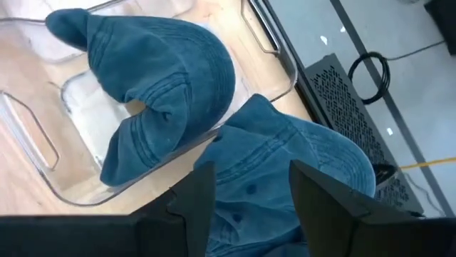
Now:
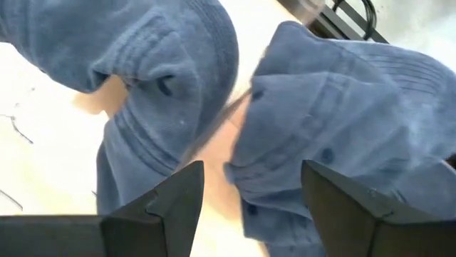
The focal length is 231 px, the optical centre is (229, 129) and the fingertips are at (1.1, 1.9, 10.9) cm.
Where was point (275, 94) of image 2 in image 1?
[227, 142]
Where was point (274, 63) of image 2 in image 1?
[239, 119]
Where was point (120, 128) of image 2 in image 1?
[131, 130]
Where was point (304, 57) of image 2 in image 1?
[261, 122]
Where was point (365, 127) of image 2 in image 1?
[282, 179]
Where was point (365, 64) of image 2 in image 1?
[300, 138]
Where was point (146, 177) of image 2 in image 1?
[138, 165]
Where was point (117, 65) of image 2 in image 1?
[141, 97]
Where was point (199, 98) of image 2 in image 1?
[182, 129]
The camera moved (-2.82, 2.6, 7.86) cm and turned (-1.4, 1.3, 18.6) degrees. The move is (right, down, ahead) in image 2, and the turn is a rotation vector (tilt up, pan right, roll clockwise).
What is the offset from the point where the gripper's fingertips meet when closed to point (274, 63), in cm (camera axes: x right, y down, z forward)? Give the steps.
In image 1: (239, 119)
Lens distortion: small
Without the rotation = (239, 119) rotated by (1.4, -1.3, -18.6) degrees = (229, 112)
Parallax in y = 112 − 63 = 49 px
Pixels from centre = 112 − 129 = -17 px
Depth = (focal length × move down − pixels from centre × move ahead) ÷ parallax = (231 × 2.6 − (-17) × 7.86) ÷ 49 = (600.6 − (-133.62)) ÷ 49 = 734.22 ÷ 49 = 15.0 cm
Right of the camera = (x − centre x) × depth ÷ focal length = (274 − 229) × 15.0 ÷ 231 = 2.9 cm
Down from the camera = (y − centre y) × depth ÷ focal length = (63 − 129) × 15.0 ÷ 231 = -4.3 cm
From the fingertips = (right, down, depth) − fingertips = (2.9, -4.3, 15.0) − (1.1, 1.9, 10.9) = (1.8, -6.2, 4.1) cm
Between the fingers? no
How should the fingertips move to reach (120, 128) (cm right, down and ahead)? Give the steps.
In image 1: (131, 130)
Lens distortion: small
Without the rotation = (131, 130) rotated by (1.4, -1.3, -18.6) degrees = (130, 157)
Parallax in y = 157 − 128 = 29 px
Pixels from centre = 157 − 129 = 28 px
Depth = (focal length × move down − pixels from centre × move ahead) ÷ parallax = (231 × 2.6 − 28 × 7.86) ÷ 29 = (600.6 − 220.08) ÷ 29 = 380.52 ÷ 29 = 13.1 cm
Right of the camera = (x − centre x) × depth ÷ focal length = (120 − 229) × 13.1 ÷ 231 = -6.2 cm
Down from the camera = (y − centre y) × depth ÷ focal length = (128 − 129) × 13.1 ÷ 231 = -0.1 cm
From the fingertips = (right, down, depth) − fingertips = (-6.2, -0.1, 13.1) − (1.1, 1.9, 10.9) = (-7.3, -2.0, 2.2) cm
Between the fingers? no
